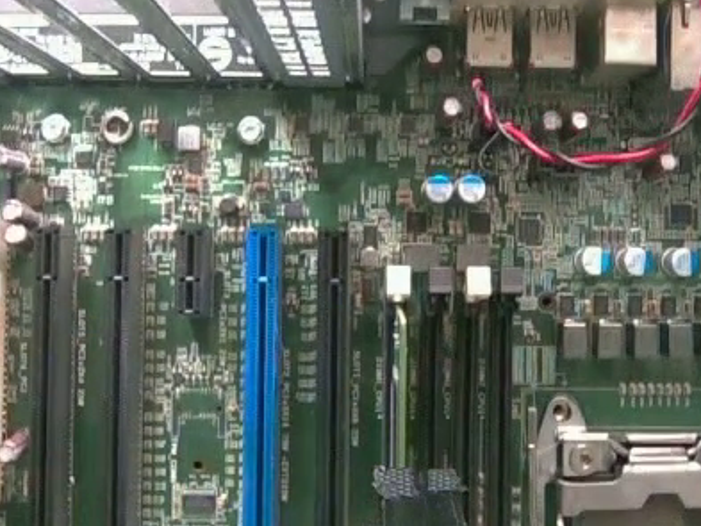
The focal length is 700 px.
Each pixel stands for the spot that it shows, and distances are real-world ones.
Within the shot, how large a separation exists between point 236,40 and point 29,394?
120 mm

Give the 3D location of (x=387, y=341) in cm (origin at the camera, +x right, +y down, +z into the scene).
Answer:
(1.1, 2.3, 20.7)

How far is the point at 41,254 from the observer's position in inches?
7.98

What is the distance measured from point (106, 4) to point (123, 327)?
0.309ft

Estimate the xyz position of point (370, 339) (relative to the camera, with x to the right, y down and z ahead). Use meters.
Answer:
(0.006, 0.022, 0.209)

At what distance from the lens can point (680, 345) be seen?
0.20m

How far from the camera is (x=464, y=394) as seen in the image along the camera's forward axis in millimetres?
206

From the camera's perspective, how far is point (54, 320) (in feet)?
0.67

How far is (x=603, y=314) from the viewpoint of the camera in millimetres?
206

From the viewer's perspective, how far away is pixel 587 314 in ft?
0.68

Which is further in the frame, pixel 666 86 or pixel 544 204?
pixel 544 204

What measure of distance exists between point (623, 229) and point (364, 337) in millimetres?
84

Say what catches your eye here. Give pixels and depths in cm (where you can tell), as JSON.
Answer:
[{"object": "processor socket", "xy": [655, 478], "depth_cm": 20.0}, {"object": "red wire", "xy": [600, 159]}]

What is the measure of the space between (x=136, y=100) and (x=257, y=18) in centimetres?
7.8

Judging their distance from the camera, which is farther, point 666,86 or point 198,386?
point 198,386

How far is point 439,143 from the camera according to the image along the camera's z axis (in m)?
0.21

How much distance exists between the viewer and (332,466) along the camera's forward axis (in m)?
0.20
